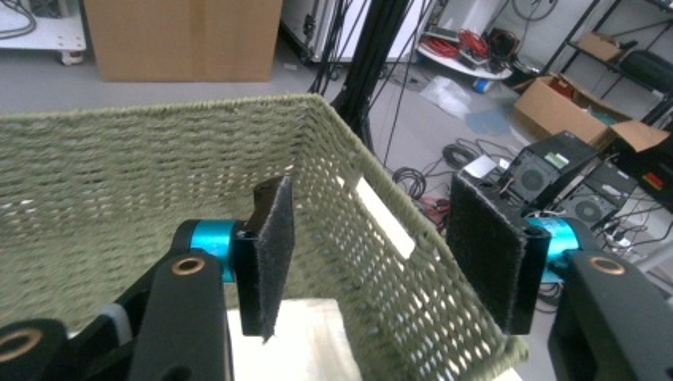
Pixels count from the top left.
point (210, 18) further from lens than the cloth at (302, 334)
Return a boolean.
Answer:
true
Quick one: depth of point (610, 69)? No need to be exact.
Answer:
245 cm
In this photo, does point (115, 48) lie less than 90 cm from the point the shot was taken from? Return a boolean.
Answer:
false
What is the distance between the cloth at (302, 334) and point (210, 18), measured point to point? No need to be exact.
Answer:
158 cm
